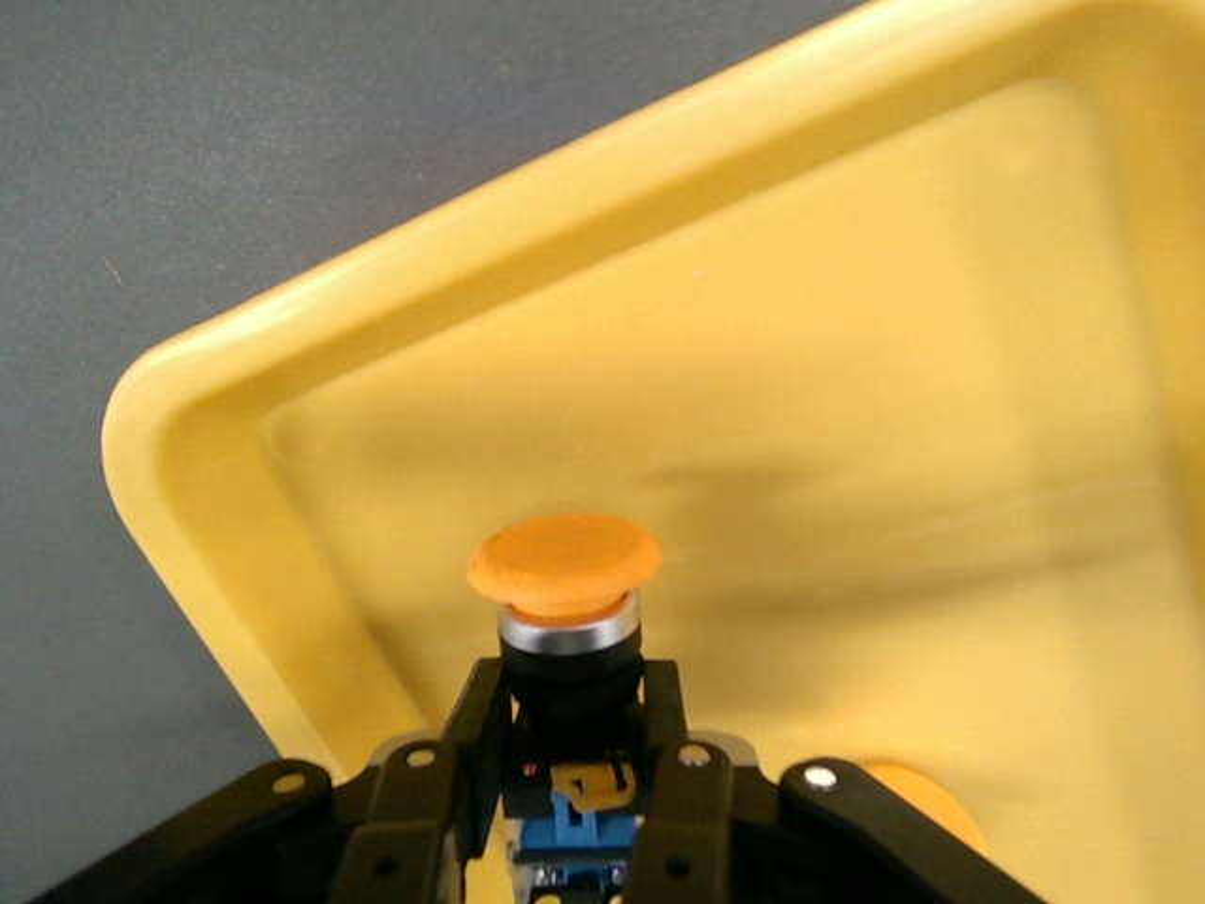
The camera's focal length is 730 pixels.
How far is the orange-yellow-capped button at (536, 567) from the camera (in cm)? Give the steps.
Real span ~ 3.8 cm
Edge pixels: (469, 567), (658, 567)
Apparent span = 658 - 469 = 189 px
Distance = focal length * real span / apparent span = 730 * 3.8 / 189 = 14.7 cm
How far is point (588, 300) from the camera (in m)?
0.18
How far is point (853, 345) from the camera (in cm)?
17.3
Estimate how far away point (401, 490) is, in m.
0.20
